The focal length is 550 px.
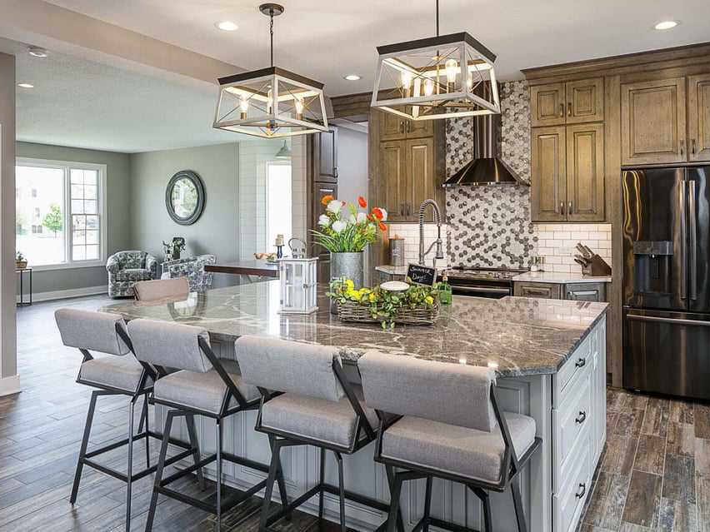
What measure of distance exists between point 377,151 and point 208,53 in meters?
2.02

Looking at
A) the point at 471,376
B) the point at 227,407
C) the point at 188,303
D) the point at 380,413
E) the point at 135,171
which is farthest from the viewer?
the point at 135,171

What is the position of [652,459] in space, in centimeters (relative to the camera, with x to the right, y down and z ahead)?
(174, 114, 324)

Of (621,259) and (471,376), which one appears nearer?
(471,376)

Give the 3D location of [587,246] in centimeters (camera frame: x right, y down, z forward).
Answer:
(216, -19, 514)

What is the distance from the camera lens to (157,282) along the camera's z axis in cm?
364

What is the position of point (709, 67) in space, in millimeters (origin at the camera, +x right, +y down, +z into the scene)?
(2763, -1552, 4309)

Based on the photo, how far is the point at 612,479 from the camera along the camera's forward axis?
9.83 ft

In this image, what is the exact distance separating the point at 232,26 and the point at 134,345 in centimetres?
255

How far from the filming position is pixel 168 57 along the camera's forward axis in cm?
431

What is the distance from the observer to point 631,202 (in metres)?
4.48

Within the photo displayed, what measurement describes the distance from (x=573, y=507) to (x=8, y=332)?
4438 mm

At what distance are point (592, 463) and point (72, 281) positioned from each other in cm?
1024

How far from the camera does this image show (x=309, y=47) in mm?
4378

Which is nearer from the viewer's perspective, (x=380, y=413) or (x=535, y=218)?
(x=380, y=413)

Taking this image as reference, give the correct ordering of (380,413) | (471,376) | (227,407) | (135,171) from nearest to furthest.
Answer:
1. (471,376)
2. (380,413)
3. (227,407)
4. (135,171)

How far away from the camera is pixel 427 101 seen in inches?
96.5

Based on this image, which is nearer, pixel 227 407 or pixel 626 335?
pixel 227 407

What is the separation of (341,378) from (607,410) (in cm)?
307

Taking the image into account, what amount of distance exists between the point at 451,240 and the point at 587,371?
3252 mm

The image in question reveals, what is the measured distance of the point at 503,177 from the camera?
16.4 ft

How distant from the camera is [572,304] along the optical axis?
10.5 ft

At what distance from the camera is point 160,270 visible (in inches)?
421
